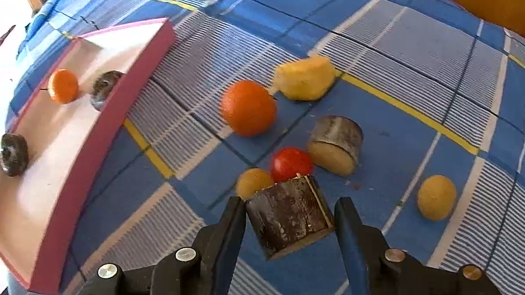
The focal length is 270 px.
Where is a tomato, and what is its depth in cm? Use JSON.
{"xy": [291, 161], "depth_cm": 16.2}
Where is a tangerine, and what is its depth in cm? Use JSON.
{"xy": [247, 107], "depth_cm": 17.6}
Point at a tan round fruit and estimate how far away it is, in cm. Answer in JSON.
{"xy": [437, 194], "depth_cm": 14.0}
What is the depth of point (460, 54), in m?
0.23
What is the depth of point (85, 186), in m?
0.17
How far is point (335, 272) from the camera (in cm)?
13.9
